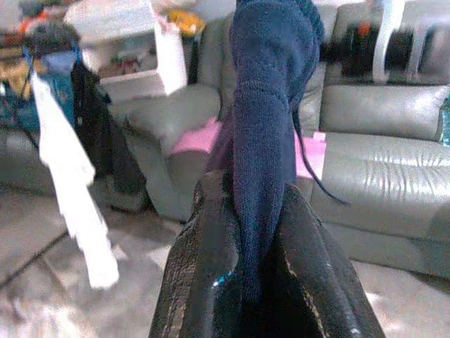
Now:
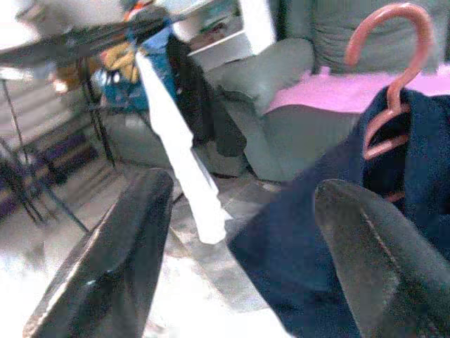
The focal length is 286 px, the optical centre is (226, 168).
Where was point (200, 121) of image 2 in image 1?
[99, 153]
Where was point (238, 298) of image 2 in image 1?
out of view
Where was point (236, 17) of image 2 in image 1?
[150, 54]
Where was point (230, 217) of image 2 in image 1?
[124, 255]
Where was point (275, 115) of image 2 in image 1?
[179, 155]
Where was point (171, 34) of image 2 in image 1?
[77, 60]
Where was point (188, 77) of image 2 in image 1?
[91, 108]
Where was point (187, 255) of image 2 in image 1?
[68, 301]
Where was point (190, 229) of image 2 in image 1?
[77, 269]
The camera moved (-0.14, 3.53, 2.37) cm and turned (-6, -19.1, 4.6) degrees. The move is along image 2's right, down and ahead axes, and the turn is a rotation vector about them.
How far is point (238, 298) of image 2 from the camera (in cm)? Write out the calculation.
Same point in image 1: out of view, so can't triangulate
Estimated depth ≈ 95.9 cm
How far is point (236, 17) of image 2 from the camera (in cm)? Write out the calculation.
Same point in image 1: (150, 54)
Lens distortion: small
Corrected for the turn = (150, 54) rotated by (6, 19.1, -4.6) degrees = (236, 25)
Parallax in y = 25 − 17 = 8 px, too small to triangulate
Estimated depth ≈ 131.2 cm
